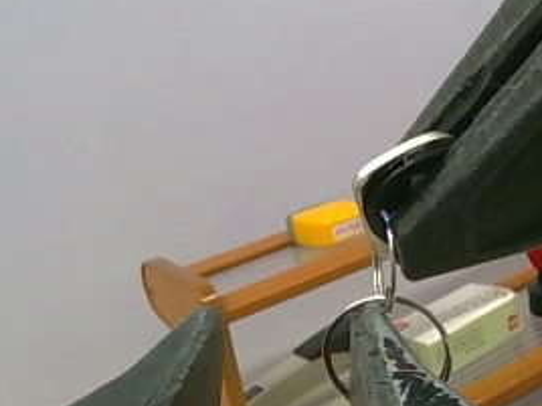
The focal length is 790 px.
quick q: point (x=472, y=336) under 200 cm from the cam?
yes
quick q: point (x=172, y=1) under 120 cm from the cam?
yes
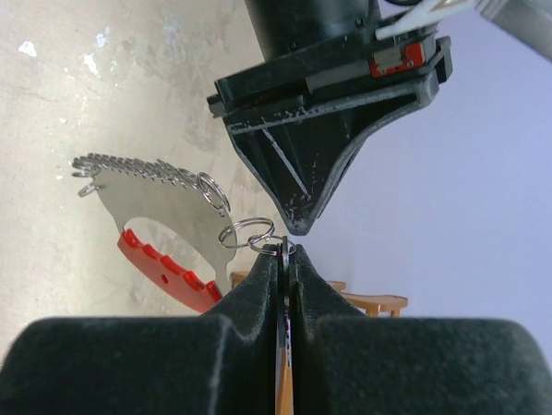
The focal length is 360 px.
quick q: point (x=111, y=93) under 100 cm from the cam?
yes
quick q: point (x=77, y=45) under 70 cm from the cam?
yes
